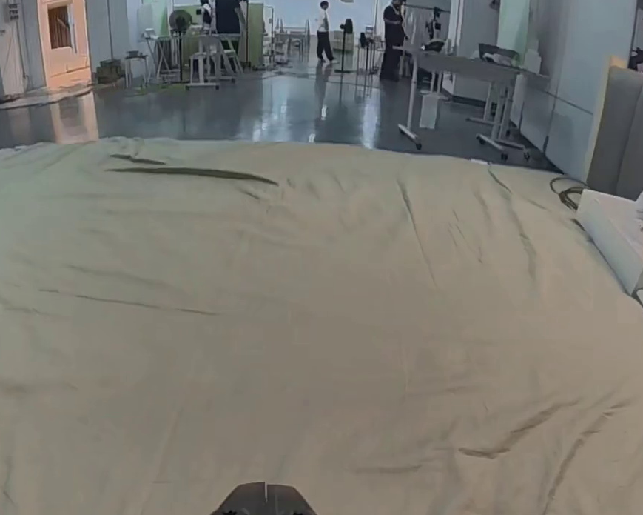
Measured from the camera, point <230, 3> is 5.7 m away.
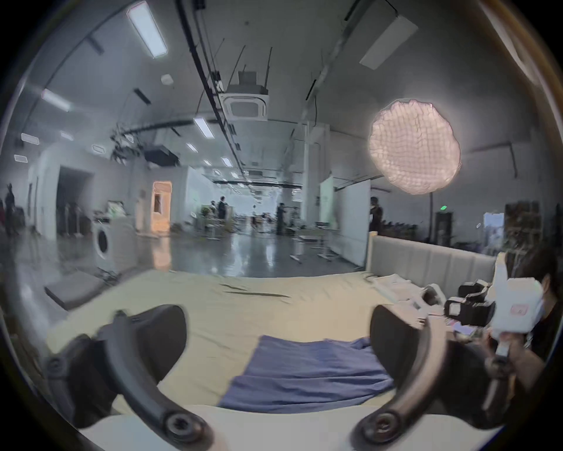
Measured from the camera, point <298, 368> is 0.4 m away.
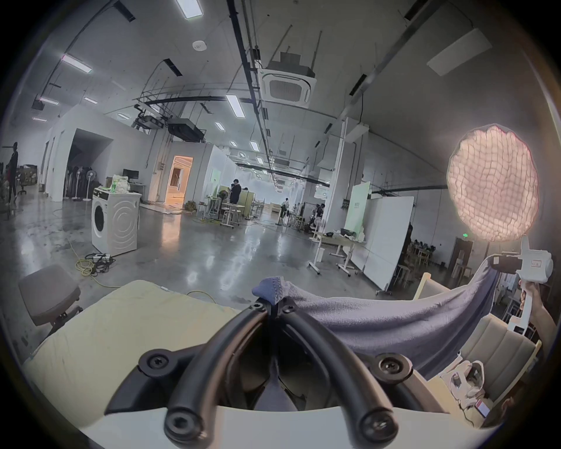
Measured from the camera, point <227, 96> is 3.1 m away.
